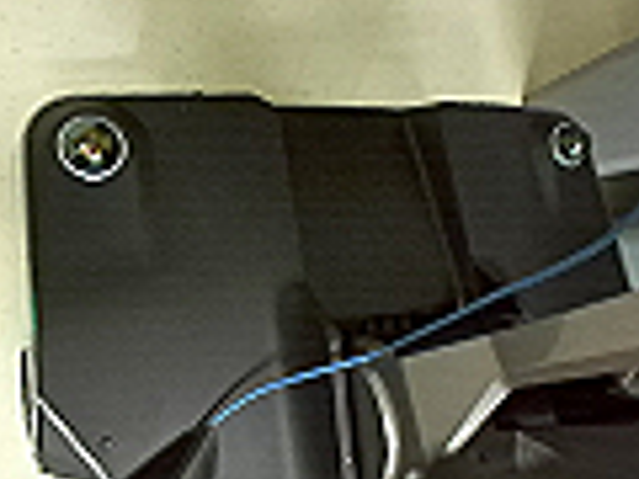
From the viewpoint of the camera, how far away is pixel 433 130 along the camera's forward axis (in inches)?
21.69

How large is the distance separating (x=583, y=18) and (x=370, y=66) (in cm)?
58.5

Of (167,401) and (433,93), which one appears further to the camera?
(433,93)

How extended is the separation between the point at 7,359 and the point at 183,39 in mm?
518

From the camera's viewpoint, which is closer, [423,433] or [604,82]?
[423,433]

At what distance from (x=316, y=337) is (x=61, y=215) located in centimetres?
23.0

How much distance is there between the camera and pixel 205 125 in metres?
0.43

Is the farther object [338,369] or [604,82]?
[604,82]

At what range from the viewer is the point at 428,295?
51.2cm

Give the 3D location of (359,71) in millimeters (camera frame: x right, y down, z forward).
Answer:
(69, -297, 858)

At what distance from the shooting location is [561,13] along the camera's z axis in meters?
1.09

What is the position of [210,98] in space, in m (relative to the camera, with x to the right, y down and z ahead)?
(-0.101, -0.130, 0.438)

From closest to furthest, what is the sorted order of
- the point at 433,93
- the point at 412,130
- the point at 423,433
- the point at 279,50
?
1. the point at 423,433
2. the point at 412,130
3. the point at 279,50
4. the point at 433,93

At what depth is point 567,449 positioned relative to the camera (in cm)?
24.1

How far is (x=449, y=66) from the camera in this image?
0.94 metres

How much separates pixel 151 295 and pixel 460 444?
25.2 cm

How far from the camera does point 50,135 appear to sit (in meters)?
0.38

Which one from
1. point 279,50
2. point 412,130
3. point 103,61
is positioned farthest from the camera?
point 279,50

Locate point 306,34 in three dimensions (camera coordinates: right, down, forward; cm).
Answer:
(-2.4, -35.1, 82.3)

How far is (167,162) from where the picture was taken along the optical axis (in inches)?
16.24

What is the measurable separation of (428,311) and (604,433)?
0.27 metres

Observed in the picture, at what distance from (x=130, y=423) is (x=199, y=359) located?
0.07 meters

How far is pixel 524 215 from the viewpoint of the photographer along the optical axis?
1.839 feet
